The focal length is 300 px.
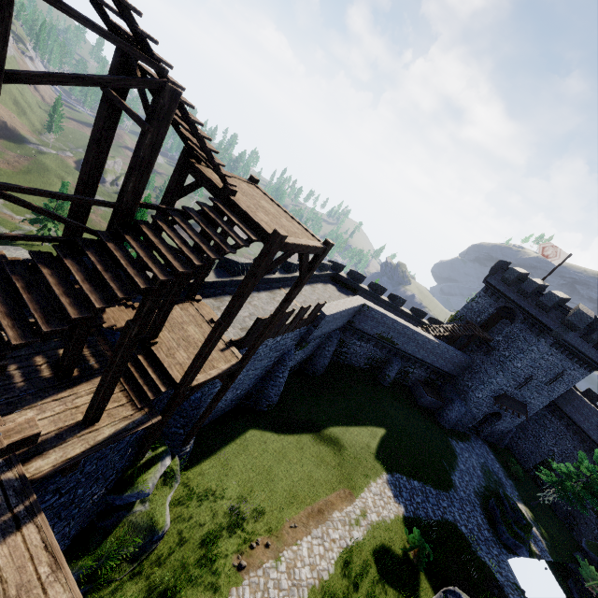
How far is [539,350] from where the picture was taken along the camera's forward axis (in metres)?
28.9

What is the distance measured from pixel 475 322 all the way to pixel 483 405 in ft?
30.0

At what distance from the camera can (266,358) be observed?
61.1 ft

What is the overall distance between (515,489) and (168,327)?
3770 centimetres

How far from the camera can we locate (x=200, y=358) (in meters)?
8.77

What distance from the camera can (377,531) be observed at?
17172 mm

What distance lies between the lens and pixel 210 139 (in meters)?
6.45

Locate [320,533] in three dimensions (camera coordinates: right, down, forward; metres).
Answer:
(1.07, 11.90, 15.20)

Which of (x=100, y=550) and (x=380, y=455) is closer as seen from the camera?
(x=100, y=550)

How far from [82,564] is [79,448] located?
5.87 metres

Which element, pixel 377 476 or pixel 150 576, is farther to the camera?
pixel 377 476

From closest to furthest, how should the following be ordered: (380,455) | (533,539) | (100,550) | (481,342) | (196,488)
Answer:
(100,550)
(196,488)
(380,455)
(533,539)
(481,342)

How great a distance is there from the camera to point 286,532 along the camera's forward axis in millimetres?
14680

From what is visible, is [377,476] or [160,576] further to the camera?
[377,476]

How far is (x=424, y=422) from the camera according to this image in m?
30.5

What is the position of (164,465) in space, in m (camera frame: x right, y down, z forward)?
(-5.54, 6.89, 12.36)

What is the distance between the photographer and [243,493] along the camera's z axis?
15711mm

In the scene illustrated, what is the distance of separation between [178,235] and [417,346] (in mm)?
28984

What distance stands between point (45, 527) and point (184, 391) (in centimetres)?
416

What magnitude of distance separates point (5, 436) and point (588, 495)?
39.6 m

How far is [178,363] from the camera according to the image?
10305mm

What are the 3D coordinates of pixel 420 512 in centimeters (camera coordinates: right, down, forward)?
(826, 1446, 2025)

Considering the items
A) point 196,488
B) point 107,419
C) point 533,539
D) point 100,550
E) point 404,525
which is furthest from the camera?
point 533,539
